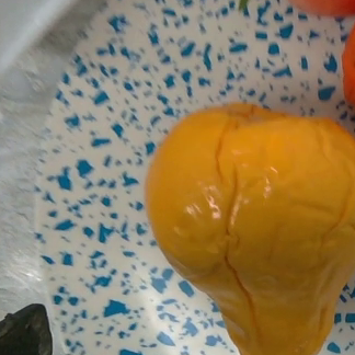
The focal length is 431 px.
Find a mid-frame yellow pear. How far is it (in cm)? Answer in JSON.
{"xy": [263, 225], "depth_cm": 10.2}
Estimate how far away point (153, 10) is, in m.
0.17
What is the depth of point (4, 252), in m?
0.18
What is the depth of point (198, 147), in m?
0.11
